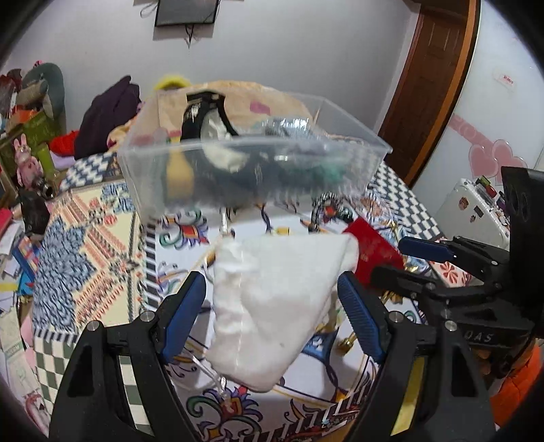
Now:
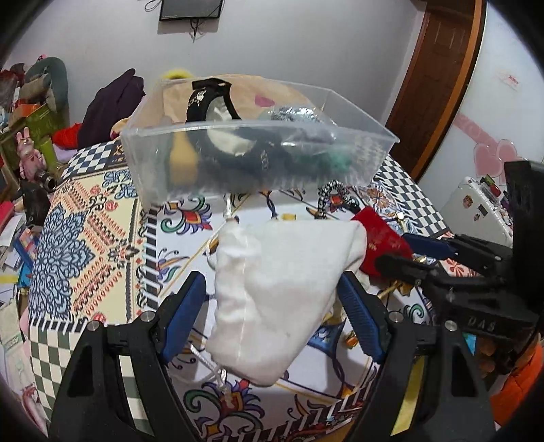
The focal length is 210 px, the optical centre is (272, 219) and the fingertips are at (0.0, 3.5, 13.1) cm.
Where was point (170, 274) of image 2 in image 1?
[170, 288]
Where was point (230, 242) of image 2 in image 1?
[226, 257]
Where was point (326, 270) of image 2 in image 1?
[319, 283]
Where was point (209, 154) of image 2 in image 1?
[204, 170]
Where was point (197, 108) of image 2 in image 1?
[192, 124]
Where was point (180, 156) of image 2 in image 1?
[176, 172]
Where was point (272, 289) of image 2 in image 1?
[266, 302]
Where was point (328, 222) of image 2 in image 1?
[321, 235]
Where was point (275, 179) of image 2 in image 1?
[269, 191]
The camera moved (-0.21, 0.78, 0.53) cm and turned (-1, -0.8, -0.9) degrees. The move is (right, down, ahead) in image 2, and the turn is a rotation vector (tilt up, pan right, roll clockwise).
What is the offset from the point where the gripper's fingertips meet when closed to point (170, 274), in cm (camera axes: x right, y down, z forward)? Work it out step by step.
In image 1: (170, 288)
Lens distortion: too large to triangulate
Depth ~ 12.9 cm
Right of the camera ~ -7.1 cm
Down from the camera ~ 3.8 cm
Offset = (right, down, depth) - fingertips = (-7.1, 3.8, 12.9) - (0.0, 3.5, 13.1) = (-7.1, 0.3, -0.2) cm
Between the fingers? no
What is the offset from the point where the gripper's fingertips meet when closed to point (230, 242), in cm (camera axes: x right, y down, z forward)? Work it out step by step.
In image 1: (226, 257)
Lens distortion: too large to triangulate
Depth ~ 12.3 cm
Right of the camera = (x - centre x) * depth / focal length = (230 - 272) * 12.3 / 210 = -2.5 cm
Down from the camera = (y - centre y) * depth / focal length = (242 - 219) * 12.3 / 210 = 1.3 cm
Offset = (right, down, depth) - fingertips = (-2.5, 1.3, 12.3) - (0.0, 3.5, 13.1) = (-2.5, -2.2, -0.8) cm
Between the fingers? no
